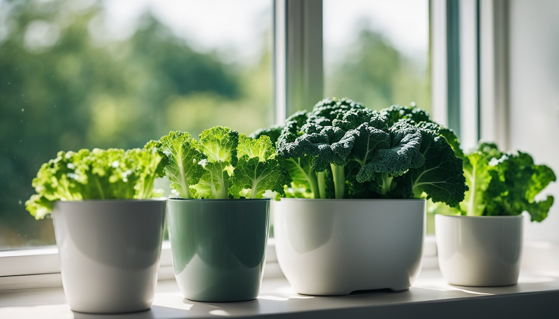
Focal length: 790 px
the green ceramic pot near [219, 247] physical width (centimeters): 12.8
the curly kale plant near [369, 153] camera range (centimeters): 102.9
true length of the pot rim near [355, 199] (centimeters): 19.2
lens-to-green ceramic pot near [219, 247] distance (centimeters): 98.5
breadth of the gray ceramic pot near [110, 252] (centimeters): 13.2
